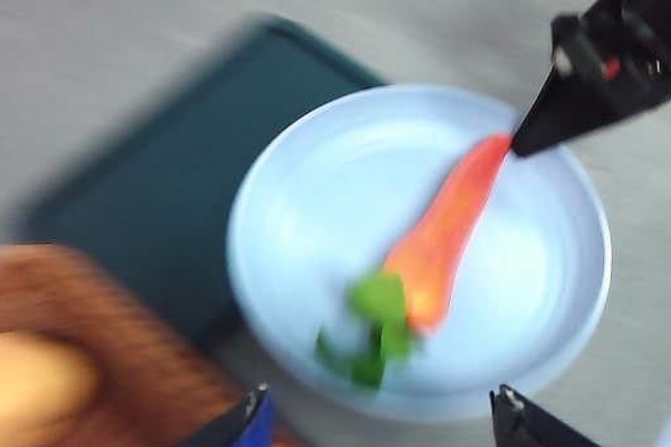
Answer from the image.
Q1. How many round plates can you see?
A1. One

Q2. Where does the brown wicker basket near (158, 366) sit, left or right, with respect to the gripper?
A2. left

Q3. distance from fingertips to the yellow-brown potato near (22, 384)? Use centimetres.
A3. 23.9

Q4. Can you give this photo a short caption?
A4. A robot's wrist view of an orange-red carrot with a green top on a pale blue plate.

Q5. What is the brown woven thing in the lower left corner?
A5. A wicker basket

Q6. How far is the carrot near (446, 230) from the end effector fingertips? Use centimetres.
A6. 22.5

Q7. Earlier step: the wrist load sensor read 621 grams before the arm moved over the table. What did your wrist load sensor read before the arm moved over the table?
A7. My wrist load sensor read 621 grams.

